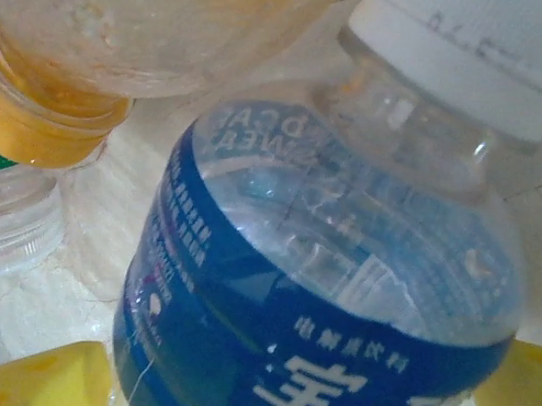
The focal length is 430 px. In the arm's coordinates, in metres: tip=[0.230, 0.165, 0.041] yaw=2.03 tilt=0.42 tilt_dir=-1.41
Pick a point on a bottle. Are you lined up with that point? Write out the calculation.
Bottle: at (325, 284)
Going straight down, the gripper lands at: (289, 361)
Error right in the picture ≈ 0.014 m
Error up in the picture ≈ 0.033 m
Picture right, in the arm's axes = (cos(yaw), sin(yaw)) = (cos(2.03), sin(2.03)) = (-0.443, 0.896)
Picture up, in the arm's axes = (-sin(yaw), cos(yaw)) = (-0.896, -0.443)
Move = error right × picture right + error up × picture up = 0.014 × (-0.443, 0.896) + 0.033 × (-0.896, -0.443) = (-0.036, -0.002) m
Goal = tip + move = (0.230, 0.165) + (-0.036, -0.002) = (0.194, 0.163) m
Distance to move = √((-0.036)² + (-0.002)²) = 0.036 m
Lined up (within 0.02 m)? 0.036 ≥ 0.02, so no
